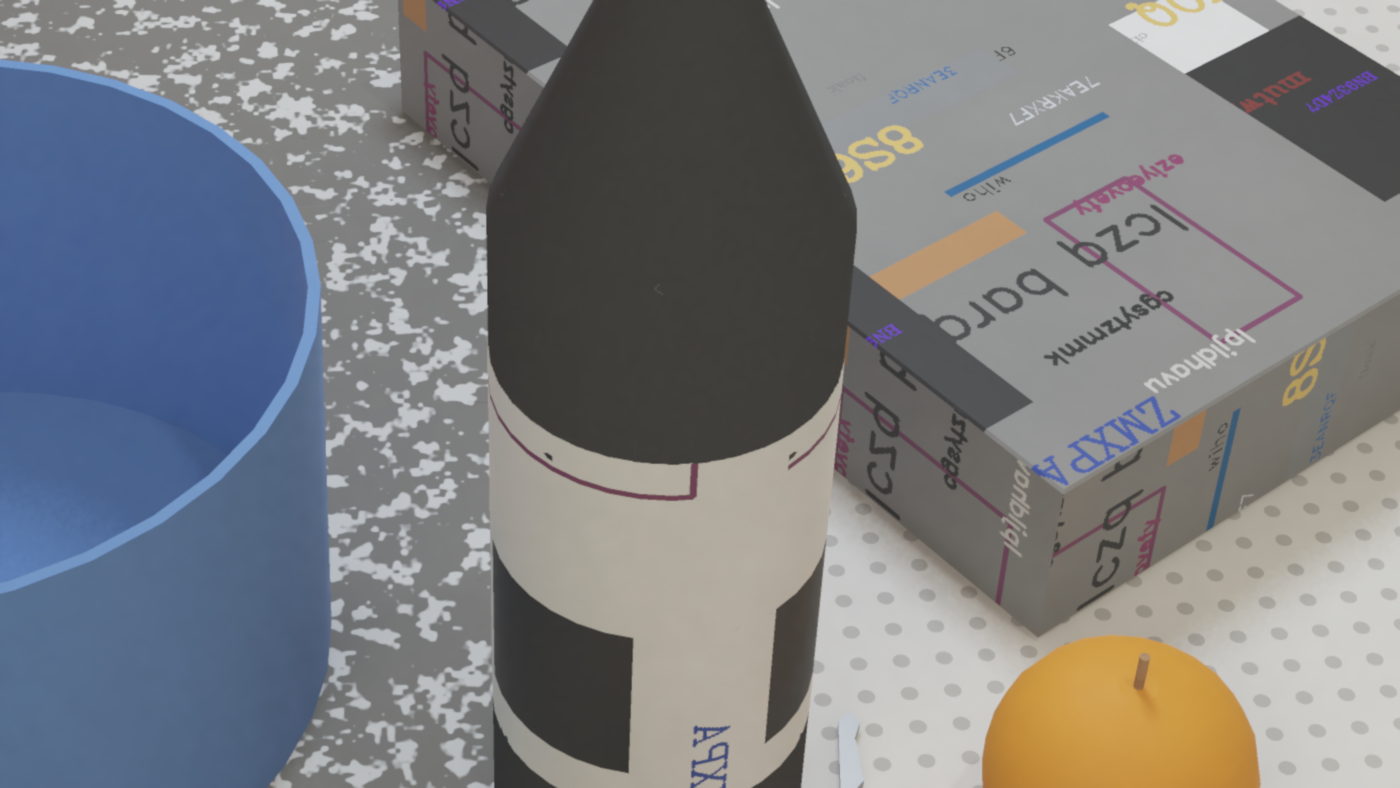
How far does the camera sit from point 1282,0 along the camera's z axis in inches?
38.18

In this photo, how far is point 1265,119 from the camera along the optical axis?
0.823 m

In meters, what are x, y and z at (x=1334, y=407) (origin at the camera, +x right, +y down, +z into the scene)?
(0.178, 0.004, 0.779)

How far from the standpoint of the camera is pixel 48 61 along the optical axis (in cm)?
91.2

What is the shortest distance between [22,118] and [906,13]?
278mm

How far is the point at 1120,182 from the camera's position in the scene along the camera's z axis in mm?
797

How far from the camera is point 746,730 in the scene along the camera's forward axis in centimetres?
62.7

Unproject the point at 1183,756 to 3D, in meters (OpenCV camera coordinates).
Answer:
(0.111, 0.083, 0.636)

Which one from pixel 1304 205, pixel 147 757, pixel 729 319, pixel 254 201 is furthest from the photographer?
pixel 1304 205

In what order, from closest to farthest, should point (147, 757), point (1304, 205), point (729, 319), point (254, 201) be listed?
point (729, 319), point (147, 757), point (254, 201), point (1304, 205)

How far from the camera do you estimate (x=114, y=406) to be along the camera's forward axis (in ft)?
2.571

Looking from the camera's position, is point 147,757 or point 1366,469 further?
point 1366,469

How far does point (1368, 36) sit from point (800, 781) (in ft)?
1.344

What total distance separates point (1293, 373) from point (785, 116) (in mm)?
261

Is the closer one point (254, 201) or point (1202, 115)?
point (254, 201)

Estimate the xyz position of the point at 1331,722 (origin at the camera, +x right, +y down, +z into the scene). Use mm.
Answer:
(164, 85, 720)

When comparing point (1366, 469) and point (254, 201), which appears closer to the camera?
point (254, 201)

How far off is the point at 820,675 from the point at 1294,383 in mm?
153

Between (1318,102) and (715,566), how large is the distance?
0.329 meters

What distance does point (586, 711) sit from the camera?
0.618 metres

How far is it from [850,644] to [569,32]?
22.1 cm

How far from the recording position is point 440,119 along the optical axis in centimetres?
88.0

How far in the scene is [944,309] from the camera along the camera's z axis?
2.466 feet
